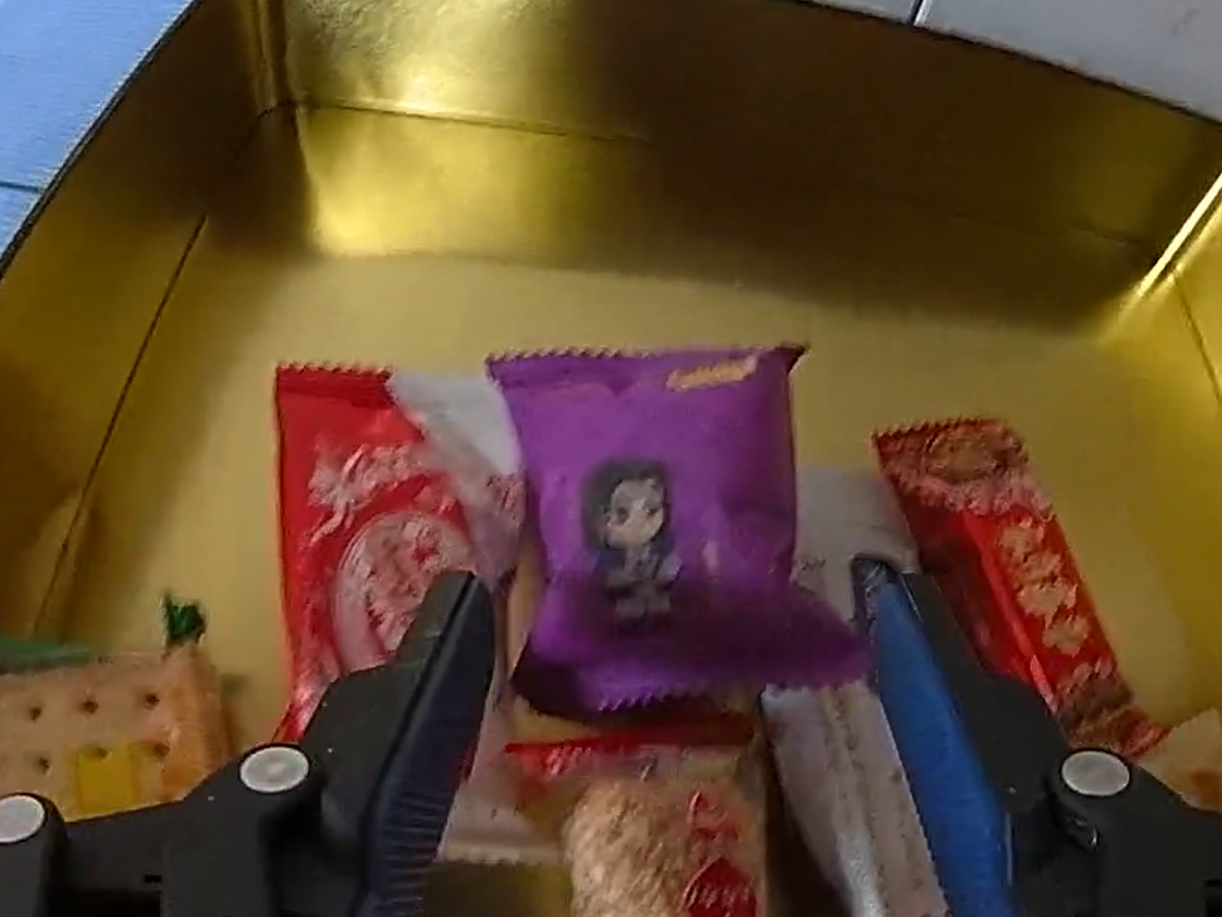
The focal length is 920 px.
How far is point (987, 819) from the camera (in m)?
0.070
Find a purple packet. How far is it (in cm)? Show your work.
Position in the image: (657, 464)
Edges: (664, 351), (692, 694)
Span in the image = √((692 - 664)² + (694 - 351)²) = 344 px
True span ≈ 5.7 cm
Depth = focal length × true span / span in the image = 920 × 5.7 / 344 = 15.2 cm
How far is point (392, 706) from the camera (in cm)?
8.2
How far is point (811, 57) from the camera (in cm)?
22.0
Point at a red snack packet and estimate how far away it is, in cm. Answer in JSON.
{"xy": [989, 537], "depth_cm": 16.9}
